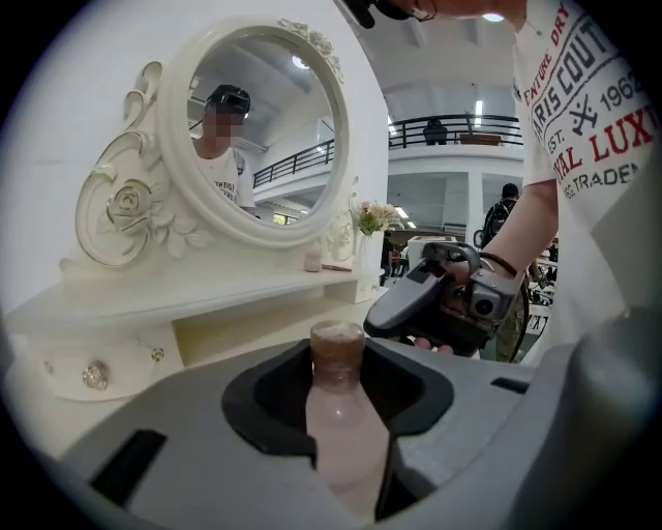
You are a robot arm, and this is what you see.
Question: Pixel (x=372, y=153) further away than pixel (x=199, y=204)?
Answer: yes

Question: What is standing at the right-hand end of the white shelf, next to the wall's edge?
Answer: A vase of flowers

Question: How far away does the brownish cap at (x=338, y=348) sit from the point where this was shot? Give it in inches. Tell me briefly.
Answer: Roughly 3.2 in.

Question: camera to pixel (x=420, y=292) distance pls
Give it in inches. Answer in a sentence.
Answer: I'd estimate 5.0 in.

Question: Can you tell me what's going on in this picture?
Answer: A gripper is positioned around a pinkish bottle in front of a white vanity with an ornate mirror, while a person in a printed white T-shirt stands at the right holding a grey device in a large two-level room.

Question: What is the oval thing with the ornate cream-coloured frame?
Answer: It is a mirror with carved floral decoration around it.

